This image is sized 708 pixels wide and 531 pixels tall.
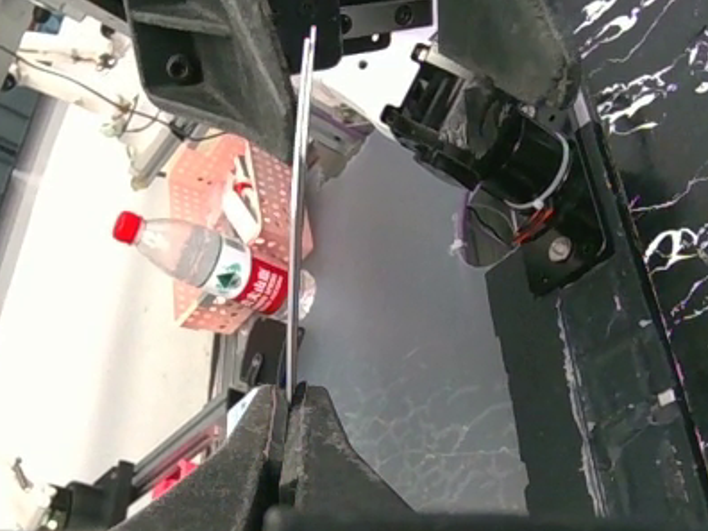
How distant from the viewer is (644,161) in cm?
54.4

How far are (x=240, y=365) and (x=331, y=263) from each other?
0.18m

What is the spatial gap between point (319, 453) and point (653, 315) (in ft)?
1.43

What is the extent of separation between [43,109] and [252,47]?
2.93 meters

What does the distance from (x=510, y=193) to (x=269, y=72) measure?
435 mm

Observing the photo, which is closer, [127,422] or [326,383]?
[326,383]

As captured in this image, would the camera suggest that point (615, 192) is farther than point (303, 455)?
Yes

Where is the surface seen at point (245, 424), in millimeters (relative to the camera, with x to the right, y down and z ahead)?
(-16, 24, 114)

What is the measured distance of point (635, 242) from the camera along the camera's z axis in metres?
0.52

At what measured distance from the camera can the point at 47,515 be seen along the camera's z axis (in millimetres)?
1048

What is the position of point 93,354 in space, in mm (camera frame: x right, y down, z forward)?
(-835, 288, 2451)

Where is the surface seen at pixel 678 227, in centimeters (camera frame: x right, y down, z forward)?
(20.6, -2.3, 49.9)

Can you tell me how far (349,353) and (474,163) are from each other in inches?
11.37

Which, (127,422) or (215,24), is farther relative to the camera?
(127,422)

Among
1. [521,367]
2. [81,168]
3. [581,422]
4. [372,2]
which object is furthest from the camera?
[81,168]

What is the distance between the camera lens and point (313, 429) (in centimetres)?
11.0

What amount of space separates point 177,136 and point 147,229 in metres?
0.67

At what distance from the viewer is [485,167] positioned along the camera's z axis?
1.783 ft

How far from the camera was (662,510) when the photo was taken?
1.409 feet

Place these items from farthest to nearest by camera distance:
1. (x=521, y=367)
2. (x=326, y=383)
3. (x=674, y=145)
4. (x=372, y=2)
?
(x=326, y=383) > (x=521, y=367) > (x=674, y=145) > (x=372, y=2)

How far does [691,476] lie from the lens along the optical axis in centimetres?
42.5

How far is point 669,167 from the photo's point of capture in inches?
20.64

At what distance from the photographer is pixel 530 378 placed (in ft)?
1.80
